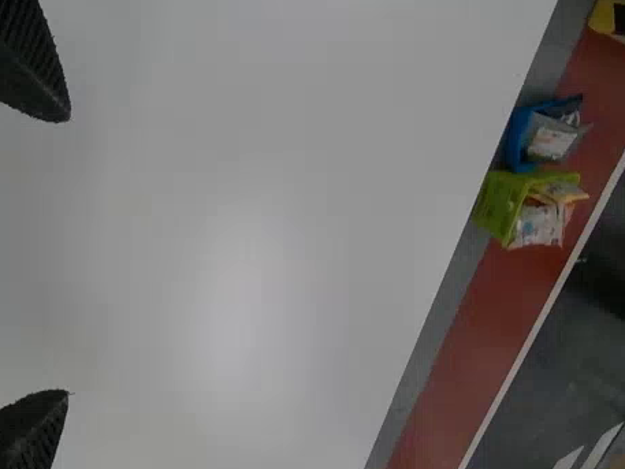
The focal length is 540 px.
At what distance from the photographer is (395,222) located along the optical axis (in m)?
0.440

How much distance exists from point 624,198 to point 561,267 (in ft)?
1.694

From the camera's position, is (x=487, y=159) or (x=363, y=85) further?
(x=487, y=159)

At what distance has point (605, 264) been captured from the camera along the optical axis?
324.4 centimetres

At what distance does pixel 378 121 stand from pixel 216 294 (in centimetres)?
16.3

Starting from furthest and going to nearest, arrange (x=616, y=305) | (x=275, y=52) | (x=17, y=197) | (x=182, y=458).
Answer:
(x=616, y=305), (x=182, y=458), (x=275, y=52), (x=17, y=197)

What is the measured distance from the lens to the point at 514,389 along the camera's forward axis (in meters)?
3.322

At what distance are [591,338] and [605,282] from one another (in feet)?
1.923

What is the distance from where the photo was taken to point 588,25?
6.489 feet

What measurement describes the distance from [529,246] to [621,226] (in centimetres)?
92.6

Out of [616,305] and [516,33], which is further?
[616,305]

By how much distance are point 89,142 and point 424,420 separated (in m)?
2.780

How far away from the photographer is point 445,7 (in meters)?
0.367

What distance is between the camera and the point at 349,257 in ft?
1.400

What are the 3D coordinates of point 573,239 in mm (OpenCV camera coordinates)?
(1326, 30, 2801)

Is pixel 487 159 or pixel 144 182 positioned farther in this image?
pixel 487 159

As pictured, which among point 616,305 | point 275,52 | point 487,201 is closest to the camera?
point 275,52

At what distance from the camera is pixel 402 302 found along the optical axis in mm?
503

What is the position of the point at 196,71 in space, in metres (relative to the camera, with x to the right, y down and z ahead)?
(-0.061, -0.085, 0.282)

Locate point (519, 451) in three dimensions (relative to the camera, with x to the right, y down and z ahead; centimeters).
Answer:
(152.9, 161.7, 399.5)

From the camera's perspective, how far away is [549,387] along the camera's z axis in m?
3.704

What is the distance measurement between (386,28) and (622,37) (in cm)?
208.4

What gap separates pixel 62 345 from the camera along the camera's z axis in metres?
0.306
